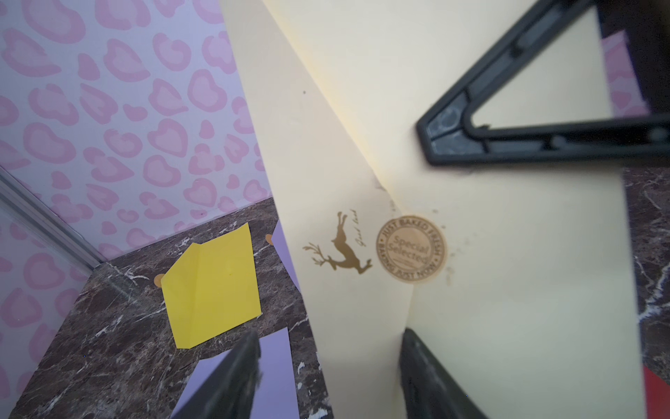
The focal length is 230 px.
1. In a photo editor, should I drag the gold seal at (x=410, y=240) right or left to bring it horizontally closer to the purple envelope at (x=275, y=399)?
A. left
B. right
A
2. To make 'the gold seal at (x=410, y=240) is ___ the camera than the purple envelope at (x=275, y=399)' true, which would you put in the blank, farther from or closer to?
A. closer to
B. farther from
A
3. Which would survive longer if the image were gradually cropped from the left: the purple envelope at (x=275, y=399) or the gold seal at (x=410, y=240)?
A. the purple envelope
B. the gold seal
B
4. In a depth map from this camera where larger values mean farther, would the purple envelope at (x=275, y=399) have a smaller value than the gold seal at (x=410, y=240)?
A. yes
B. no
B
